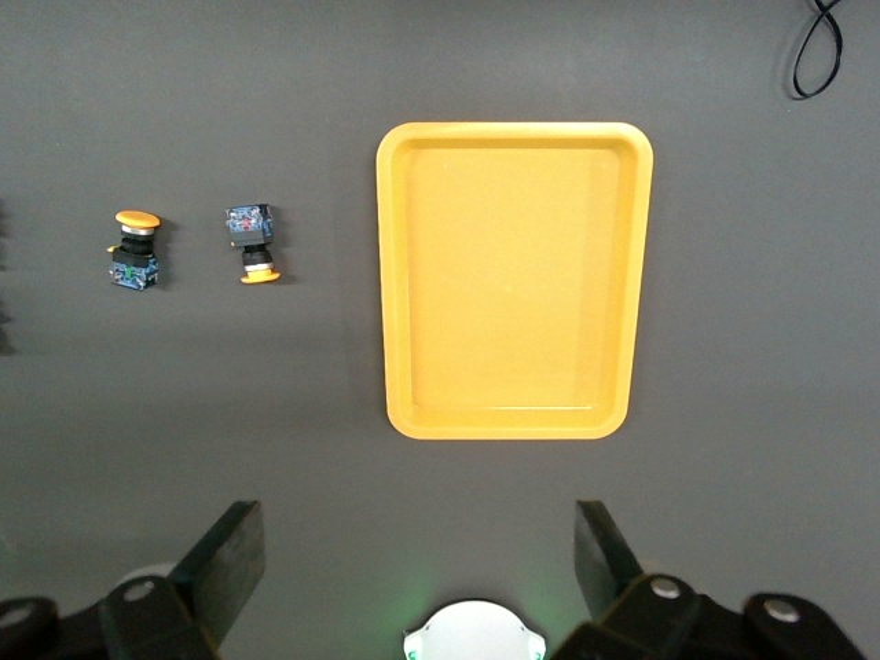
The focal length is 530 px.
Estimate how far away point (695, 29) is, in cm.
49.6
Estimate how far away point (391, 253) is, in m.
0.534
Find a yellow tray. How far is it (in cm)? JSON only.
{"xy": [512, 223], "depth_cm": 55.0}
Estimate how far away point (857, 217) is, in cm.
54.5
